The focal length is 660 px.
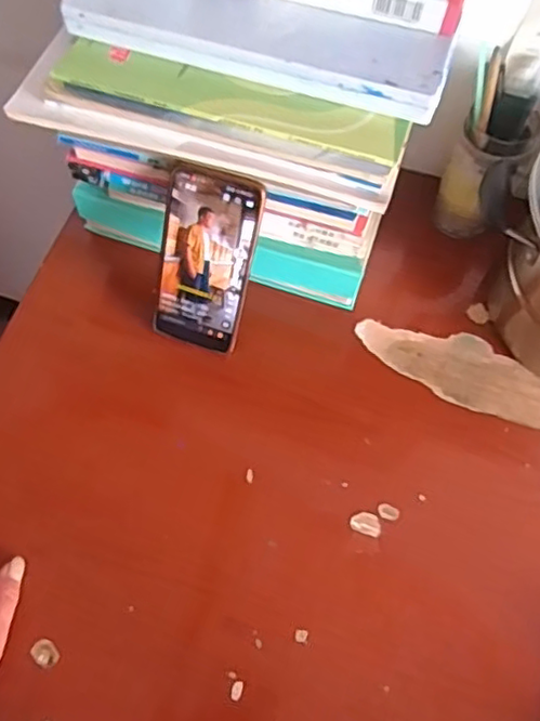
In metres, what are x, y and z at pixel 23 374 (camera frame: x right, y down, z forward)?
(-0.217, 0.012, 0.574)

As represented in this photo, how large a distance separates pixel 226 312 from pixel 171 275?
5.7cm

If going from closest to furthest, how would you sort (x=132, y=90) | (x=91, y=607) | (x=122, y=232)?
(x=132, y=90), (x=91, y=607), (x=122, y=232)

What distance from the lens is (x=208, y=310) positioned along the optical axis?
0.57m

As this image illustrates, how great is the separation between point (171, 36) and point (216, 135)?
0.275 ft

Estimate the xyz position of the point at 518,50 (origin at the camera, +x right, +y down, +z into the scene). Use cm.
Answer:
(20.3, -25.4, 54.2)

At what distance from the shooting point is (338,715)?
48.9cm

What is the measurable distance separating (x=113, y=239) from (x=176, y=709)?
417 mm

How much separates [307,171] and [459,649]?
1.203 ft

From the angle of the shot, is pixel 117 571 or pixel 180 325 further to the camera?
pixel 180 325

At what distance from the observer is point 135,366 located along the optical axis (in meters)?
0.59

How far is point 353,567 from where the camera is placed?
1.753 feet

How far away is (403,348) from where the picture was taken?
0.61 metres

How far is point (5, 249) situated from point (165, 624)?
2.744 ft

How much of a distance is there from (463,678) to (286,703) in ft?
0.43

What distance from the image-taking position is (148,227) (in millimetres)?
628

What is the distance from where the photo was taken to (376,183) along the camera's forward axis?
1.460ft

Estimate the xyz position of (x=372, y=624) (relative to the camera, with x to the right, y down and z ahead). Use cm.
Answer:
(7.6, 19.7, 51.9)

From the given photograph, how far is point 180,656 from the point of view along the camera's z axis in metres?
0.50

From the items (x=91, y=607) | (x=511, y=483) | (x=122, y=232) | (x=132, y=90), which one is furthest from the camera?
(x=122, y=232)

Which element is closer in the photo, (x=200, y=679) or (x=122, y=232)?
(x=200, y=679)

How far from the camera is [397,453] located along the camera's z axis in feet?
1.88

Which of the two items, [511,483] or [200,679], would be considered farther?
[511,483]
